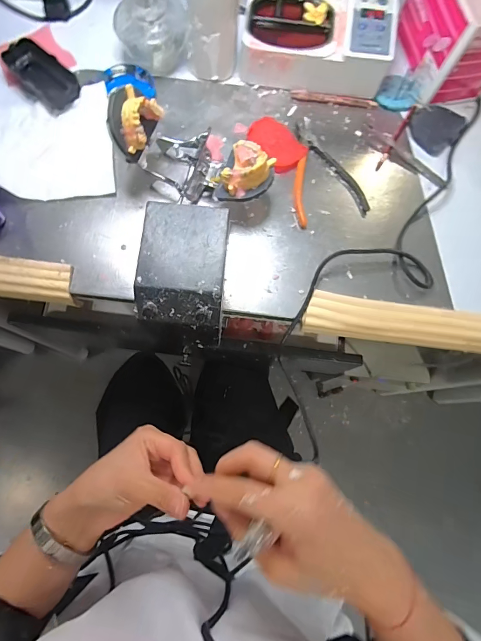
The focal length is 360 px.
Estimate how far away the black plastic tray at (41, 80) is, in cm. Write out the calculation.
Edge pixels: (6, 47), (74, 102)
Real size across the line of sight ≈ 11.6 cm
Size in pixels = √((74 − 6)² + (102 − 47)²) = 87 px
Depth = focal length × real size / size in pixels = 360 × 11.6 / 87 = 48.0 cm
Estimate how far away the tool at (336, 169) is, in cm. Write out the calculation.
Edge pixels: (295, 122), (369, 211)
Real size across the line of sight ≈ 14.9 cm
Size in pixels = √((369 − 295)² + (211 − 122)²) = 116 px
Depth = focal length × real size / size in pixels = 360 × 14.9 / 116 = 46.2 cm
